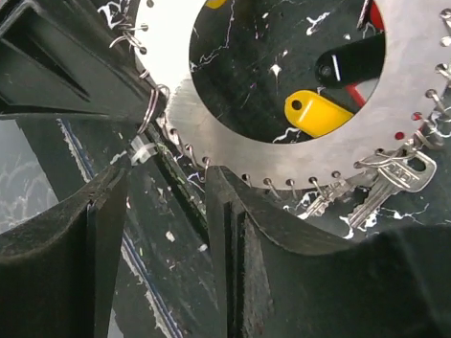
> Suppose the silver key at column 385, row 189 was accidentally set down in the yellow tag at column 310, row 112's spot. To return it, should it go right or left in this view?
Right.
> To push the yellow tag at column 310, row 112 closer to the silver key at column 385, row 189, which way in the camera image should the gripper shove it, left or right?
Right.
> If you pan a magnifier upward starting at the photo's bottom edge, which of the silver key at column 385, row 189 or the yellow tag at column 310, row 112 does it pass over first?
The silver key.
